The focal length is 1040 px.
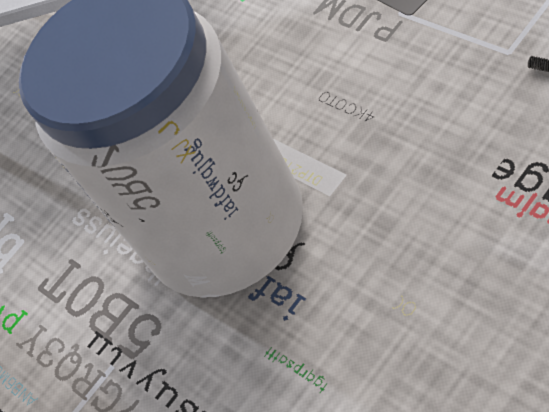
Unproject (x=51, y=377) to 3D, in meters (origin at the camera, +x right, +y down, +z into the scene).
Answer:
(-0.103, 0.080, 0.478)

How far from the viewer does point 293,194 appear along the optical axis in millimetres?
465

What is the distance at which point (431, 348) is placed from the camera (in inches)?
16.79

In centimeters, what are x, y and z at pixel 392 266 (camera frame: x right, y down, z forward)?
(5.1, 2.6, 45.3)

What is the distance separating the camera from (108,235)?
20.20 inches

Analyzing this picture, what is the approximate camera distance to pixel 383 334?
1.432 ft

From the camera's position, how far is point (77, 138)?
37.6 cm

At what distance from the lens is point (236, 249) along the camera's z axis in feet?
1.45

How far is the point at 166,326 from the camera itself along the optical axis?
1.552 ft

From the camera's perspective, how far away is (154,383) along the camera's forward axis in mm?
459

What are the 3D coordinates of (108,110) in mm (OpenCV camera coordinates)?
(-59, -34, 369)

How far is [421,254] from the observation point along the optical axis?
17.77 inches
